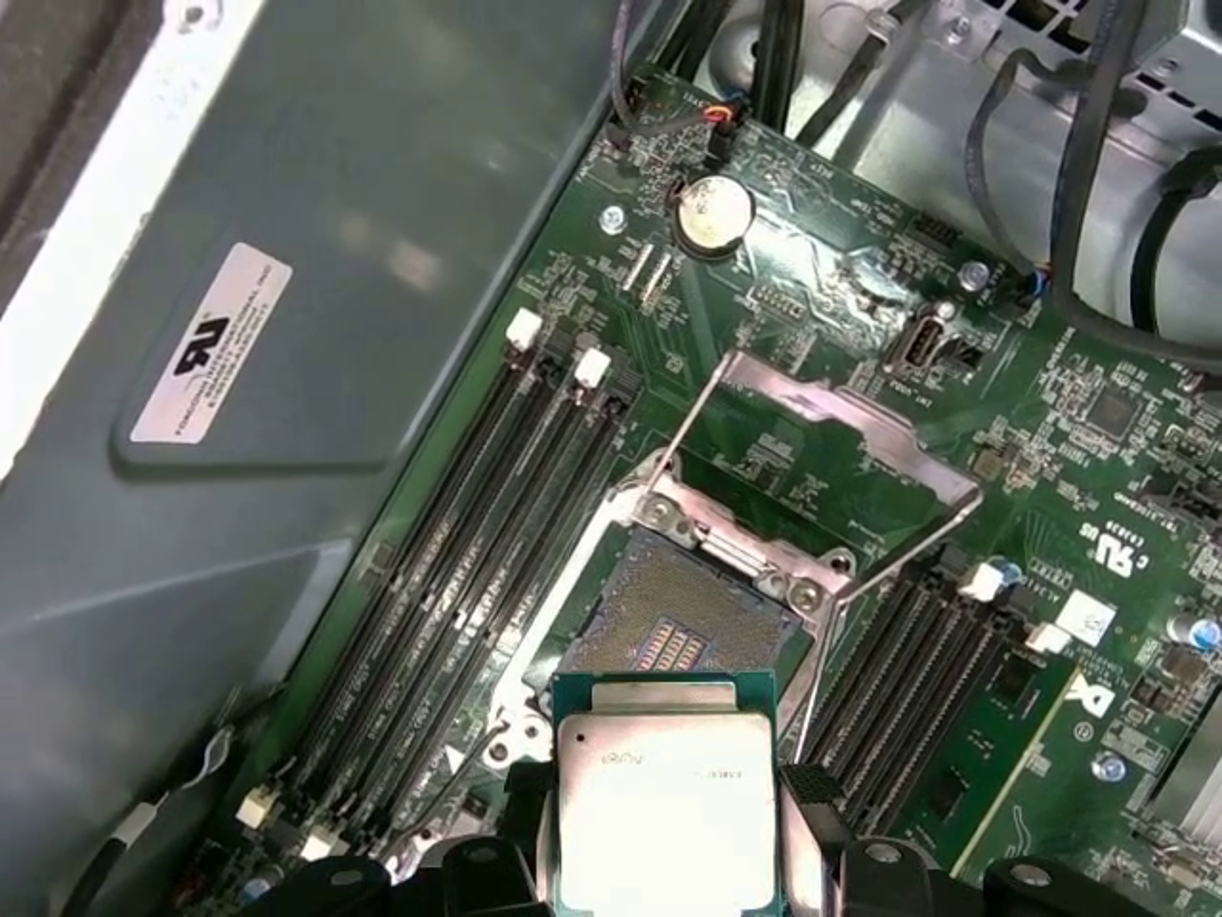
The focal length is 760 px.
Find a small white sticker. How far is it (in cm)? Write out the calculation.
Position in the image: (188, 396)
Endpoints: (163, 442), (264, 255)
Span in the image = √((264 − 163)² + (442 − 255)²) = 213 px
Actual span ≈ 3.0 cm
Depth = focal length × actual span / span in the image = 760 × 3.0 / 213 = 10.7 cm
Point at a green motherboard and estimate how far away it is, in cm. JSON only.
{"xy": [1020, 679], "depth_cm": 18.9}
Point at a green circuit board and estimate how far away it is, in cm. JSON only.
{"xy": [1062, 425], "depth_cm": 20.7}
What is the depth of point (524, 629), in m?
0.212
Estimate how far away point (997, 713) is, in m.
0.191
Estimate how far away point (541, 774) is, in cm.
13.9
